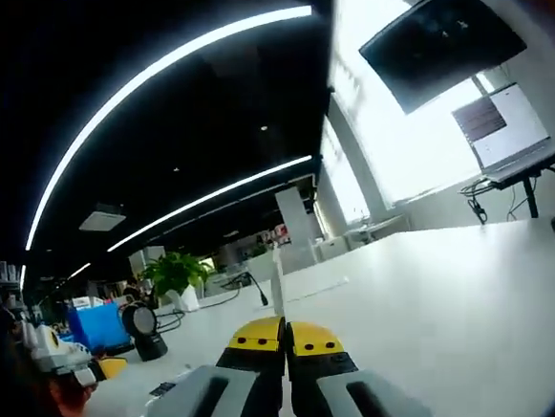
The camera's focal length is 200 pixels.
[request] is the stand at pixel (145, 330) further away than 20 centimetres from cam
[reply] yes
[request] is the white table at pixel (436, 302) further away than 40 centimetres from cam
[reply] no
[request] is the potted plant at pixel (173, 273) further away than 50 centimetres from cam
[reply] yes
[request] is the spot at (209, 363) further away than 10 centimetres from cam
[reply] yes
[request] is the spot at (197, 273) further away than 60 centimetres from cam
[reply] yes
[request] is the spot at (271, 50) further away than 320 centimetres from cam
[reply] no
